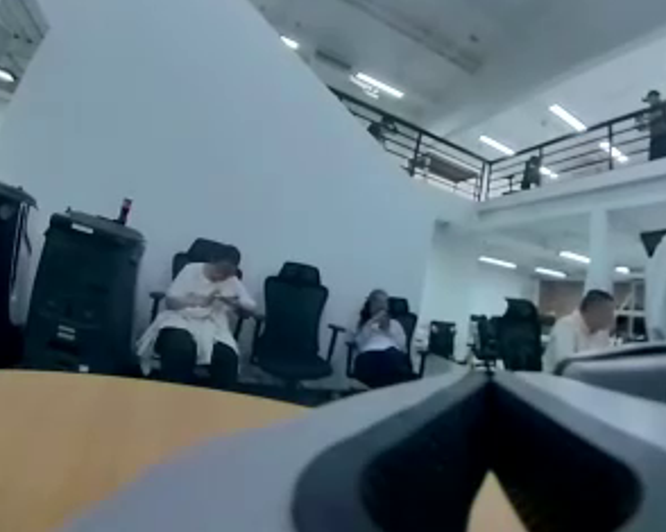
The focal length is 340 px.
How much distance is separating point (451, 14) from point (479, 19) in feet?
1.445

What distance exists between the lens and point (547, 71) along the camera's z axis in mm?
3752

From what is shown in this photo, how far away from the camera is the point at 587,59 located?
3114 mm

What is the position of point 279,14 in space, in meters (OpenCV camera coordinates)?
(-1.289, -4.361, 5.418)

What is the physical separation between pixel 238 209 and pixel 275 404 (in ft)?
6.830

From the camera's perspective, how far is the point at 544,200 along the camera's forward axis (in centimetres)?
360.1

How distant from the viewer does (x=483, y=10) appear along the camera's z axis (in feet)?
12.377

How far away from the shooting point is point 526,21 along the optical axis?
3.593 metres

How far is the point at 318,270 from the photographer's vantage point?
2.765 meters

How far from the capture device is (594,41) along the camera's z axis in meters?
2.945

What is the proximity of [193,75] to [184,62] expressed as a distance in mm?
135

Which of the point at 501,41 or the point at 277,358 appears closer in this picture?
the point at 277,358

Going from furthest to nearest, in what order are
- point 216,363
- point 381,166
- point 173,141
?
1. point 381,166
2. point 173,141
3. point 216,363

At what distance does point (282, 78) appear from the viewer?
2777 mm

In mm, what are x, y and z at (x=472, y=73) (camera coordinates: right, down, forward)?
(2296, -3473, 5117)

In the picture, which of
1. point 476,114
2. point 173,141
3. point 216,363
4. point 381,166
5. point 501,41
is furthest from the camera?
point 476,114

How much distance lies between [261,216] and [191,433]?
2.254 m

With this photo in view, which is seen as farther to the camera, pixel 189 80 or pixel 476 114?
pixel 476 114

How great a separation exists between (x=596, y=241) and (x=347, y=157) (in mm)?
2654

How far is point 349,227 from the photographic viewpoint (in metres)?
3.013

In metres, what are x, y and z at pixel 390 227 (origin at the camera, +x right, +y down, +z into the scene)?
(0.519, -0.352, 3.154)

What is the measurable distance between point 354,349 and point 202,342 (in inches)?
39.89
